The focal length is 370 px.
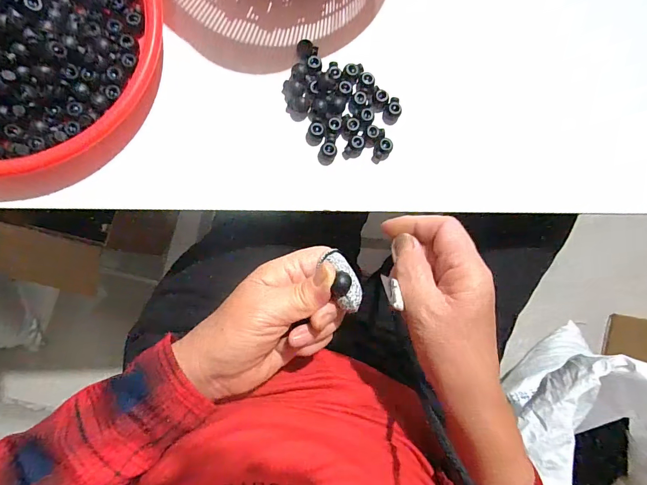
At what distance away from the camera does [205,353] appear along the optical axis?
24.2 cm

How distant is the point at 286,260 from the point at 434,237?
0.106 m

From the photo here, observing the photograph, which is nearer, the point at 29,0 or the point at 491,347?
the point at 491,347

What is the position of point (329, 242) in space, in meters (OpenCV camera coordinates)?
(0.007, 0.000, 0.441)

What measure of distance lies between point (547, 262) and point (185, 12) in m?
0.460

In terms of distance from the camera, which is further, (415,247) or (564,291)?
(564,291)

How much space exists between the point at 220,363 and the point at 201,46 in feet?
0.904

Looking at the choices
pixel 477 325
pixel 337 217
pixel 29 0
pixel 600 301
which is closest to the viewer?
pixel 477 325

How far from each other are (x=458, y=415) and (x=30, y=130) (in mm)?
383

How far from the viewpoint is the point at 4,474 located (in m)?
0.233

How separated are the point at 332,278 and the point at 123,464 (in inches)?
7.28

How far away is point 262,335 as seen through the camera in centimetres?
24.1

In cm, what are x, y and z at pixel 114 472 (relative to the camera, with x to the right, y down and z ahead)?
(-13.5, 14.9, 23.9)

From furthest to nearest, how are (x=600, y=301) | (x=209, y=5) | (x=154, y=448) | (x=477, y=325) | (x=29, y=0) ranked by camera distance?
(x=600, y=301)
(x=209, y=5)
(x=29, y=0)
(x=154, y=448)
(x=477, y=325)

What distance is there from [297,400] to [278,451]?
0.142ft

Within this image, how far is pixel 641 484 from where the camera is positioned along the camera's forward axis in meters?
0.661

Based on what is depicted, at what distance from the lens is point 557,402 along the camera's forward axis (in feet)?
1.597

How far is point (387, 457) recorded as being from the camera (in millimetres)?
267

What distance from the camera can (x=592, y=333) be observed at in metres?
0.920

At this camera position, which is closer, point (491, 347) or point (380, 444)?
point (491, 347)

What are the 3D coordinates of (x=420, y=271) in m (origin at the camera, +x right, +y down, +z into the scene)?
(0.064, 0.019, 0.242)

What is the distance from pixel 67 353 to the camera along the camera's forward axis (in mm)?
809

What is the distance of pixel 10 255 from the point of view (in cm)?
68.4
